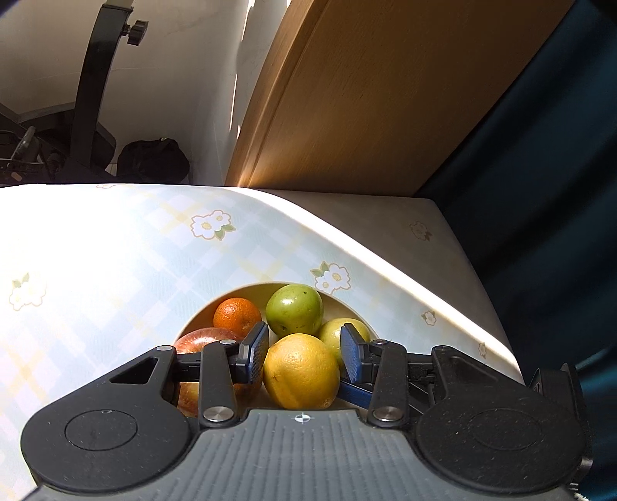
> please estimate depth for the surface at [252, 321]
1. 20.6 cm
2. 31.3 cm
1
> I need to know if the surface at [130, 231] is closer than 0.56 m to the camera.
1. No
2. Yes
2
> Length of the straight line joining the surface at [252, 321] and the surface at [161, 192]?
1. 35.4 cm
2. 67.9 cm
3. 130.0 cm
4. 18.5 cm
4
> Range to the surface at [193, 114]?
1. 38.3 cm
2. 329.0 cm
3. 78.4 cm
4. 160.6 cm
3
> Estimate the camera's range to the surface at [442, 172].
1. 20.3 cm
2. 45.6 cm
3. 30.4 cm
2
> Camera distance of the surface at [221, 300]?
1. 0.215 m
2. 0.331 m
1
